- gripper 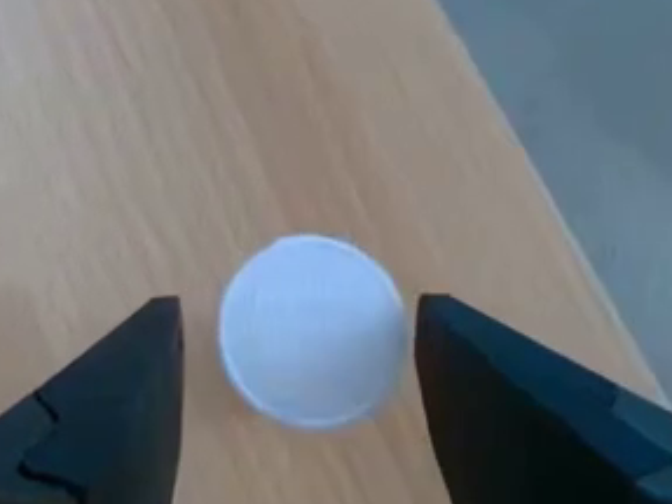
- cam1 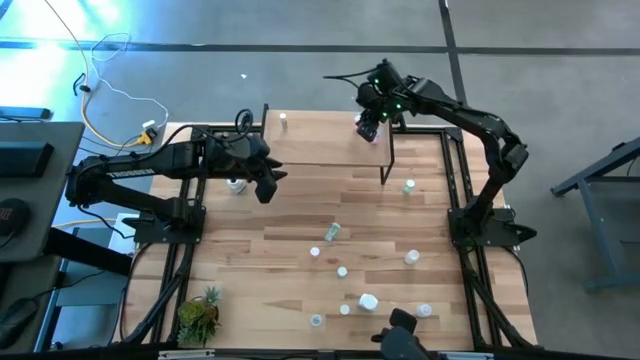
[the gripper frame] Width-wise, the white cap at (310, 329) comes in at 26 millimetres.
